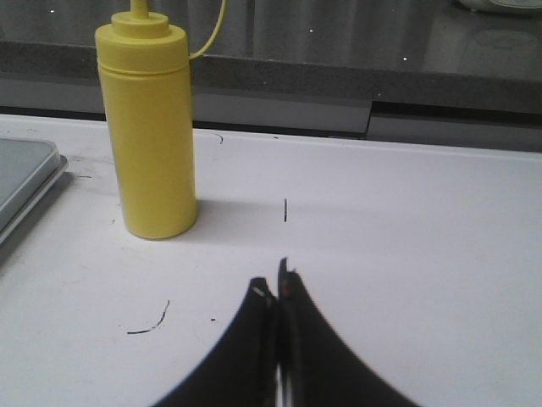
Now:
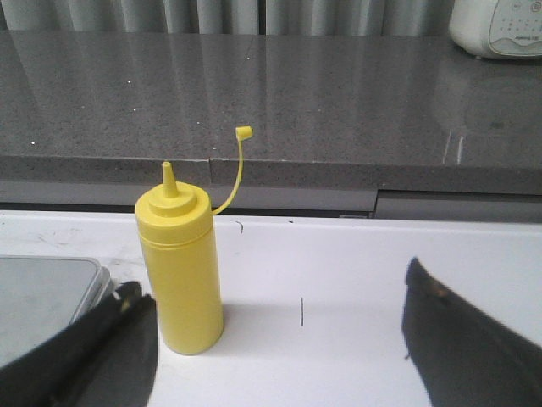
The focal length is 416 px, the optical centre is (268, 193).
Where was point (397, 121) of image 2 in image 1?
[394, 43]
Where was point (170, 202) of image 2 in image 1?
[138, 21]
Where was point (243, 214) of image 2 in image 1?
[224, 129]
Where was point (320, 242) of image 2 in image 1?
[307, 155]
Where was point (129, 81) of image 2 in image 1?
out of view
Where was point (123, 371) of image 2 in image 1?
on the gripper
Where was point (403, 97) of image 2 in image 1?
[400, 28]
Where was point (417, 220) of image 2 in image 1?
[412, 143]
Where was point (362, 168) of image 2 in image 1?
[356, 73]
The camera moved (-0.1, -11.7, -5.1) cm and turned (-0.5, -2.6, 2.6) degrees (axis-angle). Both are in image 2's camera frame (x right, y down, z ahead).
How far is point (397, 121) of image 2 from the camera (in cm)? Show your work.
In image 1: (394, 43)
Lens distortion: small
Corrected for the turn = (394, 43) rotated by (0.5, 2.6, -2.6) degrees = (408, 31)
Shift in y = 31 - 121 = -90 px
Pixels from centre = 31 - 193 = -162 px
Depth = (focal length * move down - pixels from centre * move ahead) / shift = (416 * (-11.7) - (-162) * (-5.1)) / (-90) = (-4867.2 - 826.2) / (-90) = -5693.4 / (-90) = 63.3 cm
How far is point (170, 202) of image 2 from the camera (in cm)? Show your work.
In image 1: (138, 21)
Lens distortion: small
Corrected for the turn = (138, 21) rotated by (0.5, 2.6, -2.6) degrees = (150, 25)
Shift in y = 25 - 202 = -177 px
Pixels from centre = 25 - 193 = -168 px
Depth = (focal length * move down - pixels from centre * move ahead) / shift = (416 * (-11.7) - (-168) * (-5.1)) / (-177) = (-4867.2 - 856.8) / (-177) = -5724 / (-177) = 32.3 cm
